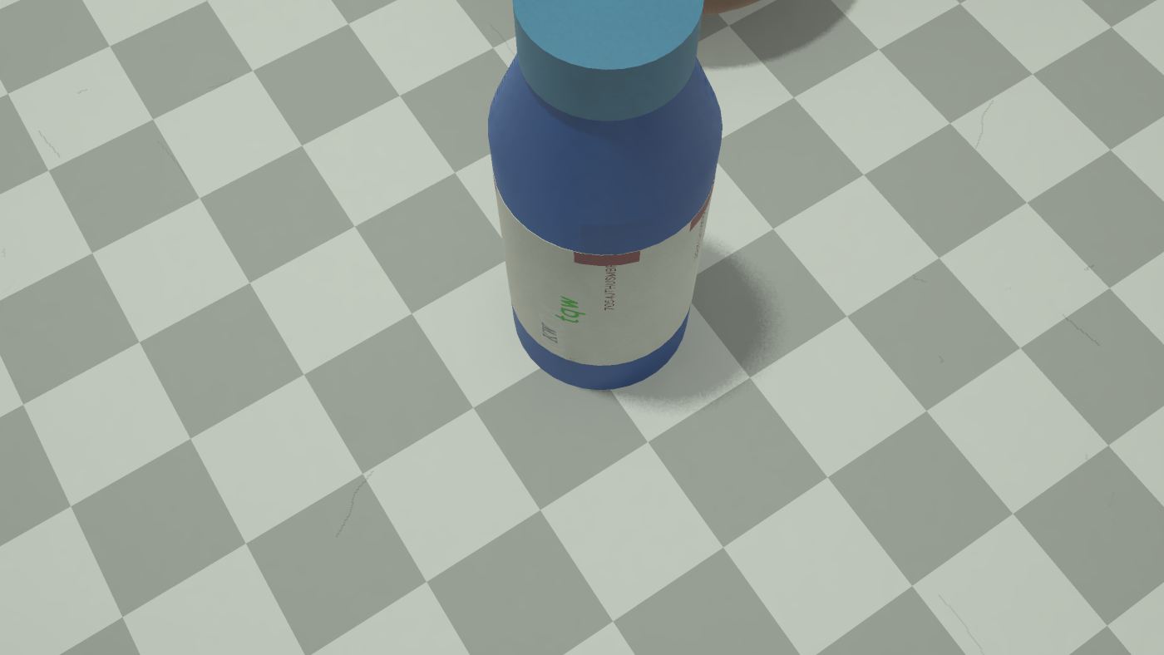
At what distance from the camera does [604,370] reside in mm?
254

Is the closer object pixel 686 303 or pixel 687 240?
pixel 687 240

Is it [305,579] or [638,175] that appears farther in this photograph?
[305,579]

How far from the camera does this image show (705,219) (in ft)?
0.718

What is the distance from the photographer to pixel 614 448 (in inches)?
10.16

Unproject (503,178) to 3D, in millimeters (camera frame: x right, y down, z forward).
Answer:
(-14, -27, 200)

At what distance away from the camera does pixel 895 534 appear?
249mm

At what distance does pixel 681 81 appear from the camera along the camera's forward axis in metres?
0.178

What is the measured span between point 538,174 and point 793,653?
12.0 centimetres

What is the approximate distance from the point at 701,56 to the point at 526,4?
0.473ft

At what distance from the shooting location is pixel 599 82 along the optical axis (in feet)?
0.554

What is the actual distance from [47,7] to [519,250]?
7.36 inches

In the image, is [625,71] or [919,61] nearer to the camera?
[625,71]

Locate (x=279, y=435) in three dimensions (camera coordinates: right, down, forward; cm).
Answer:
(-7.1, 2.5, 26.0)

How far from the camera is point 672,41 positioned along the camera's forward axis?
0.552 ft

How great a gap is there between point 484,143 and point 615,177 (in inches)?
4.52

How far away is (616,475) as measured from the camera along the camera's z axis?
0.838ft
